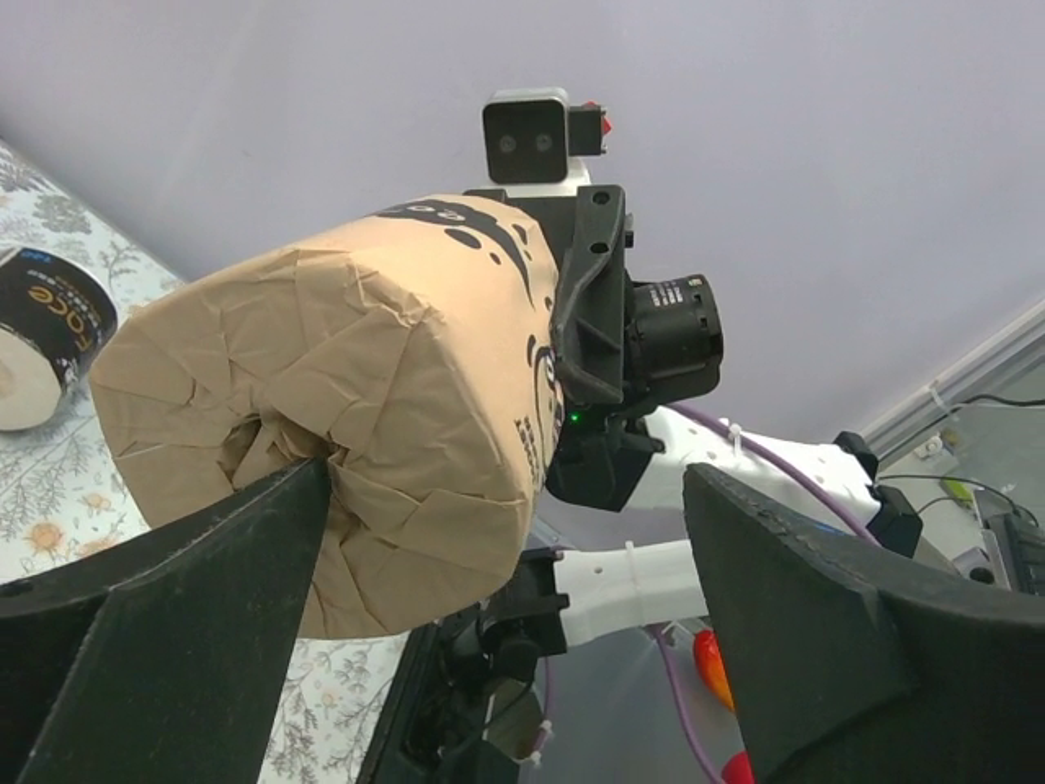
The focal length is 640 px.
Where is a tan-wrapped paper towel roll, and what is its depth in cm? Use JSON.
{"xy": [379, 347], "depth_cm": 12.6}
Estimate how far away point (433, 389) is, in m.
0.128
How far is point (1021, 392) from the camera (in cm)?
64.4
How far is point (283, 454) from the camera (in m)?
0.147
